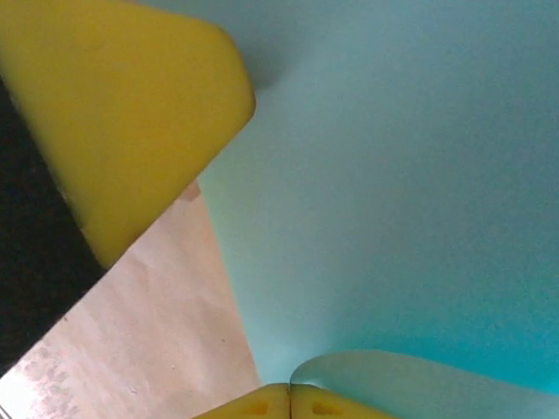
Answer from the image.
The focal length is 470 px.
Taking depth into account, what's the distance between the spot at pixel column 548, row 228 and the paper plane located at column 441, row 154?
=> Around 17 millimetres
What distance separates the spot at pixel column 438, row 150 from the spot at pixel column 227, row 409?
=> Around 53 millimetres
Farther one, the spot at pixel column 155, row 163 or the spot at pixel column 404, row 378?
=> The spot at pixel column 404, row 378
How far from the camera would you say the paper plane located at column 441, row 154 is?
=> Around 69 millimetres
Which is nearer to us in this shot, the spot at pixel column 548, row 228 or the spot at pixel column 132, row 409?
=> The spot at pixel column 548, row 228
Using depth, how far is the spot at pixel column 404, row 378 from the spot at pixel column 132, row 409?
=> Around 159 millimetres
